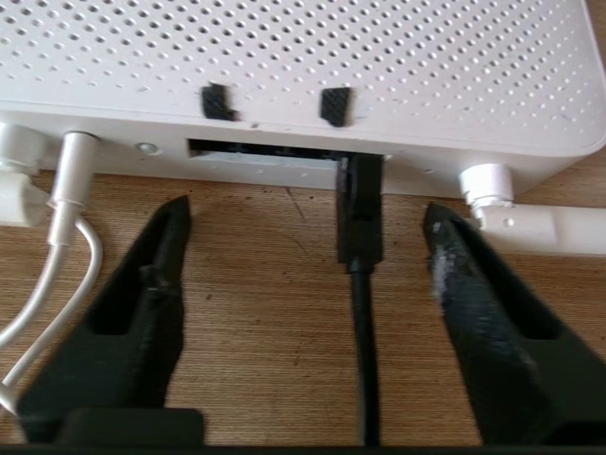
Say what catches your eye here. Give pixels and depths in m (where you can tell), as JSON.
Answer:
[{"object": "long thin black ethernet cable", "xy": [358, 214]}, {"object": "thin white cord", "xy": [68, 183]}, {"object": "flat white perforated plastic router", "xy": [248, 57], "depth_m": 0.116}]

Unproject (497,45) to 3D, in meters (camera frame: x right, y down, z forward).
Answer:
(0.061, -0.057, 0.135)

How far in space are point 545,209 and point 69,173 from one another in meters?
0.145

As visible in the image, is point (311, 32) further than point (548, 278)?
No

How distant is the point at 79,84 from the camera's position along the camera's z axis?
0.349ft

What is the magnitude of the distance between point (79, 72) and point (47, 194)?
0.124 feet

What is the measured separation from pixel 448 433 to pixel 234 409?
0.226 feet

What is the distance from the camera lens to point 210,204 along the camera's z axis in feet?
0.462

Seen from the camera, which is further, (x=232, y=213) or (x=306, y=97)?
(x=232, y=213)

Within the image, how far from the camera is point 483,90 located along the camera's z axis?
129mm

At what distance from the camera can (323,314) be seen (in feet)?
0.446

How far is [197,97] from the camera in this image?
111mm

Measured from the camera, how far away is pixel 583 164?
0.587 ft

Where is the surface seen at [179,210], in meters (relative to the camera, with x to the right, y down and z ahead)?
(-0.035, -0.005, 0.113)

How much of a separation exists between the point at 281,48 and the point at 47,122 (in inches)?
2.71

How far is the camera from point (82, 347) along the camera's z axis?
7.0 cm

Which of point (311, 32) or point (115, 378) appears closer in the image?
point (115, 378)

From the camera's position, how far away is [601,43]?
0.203 metres
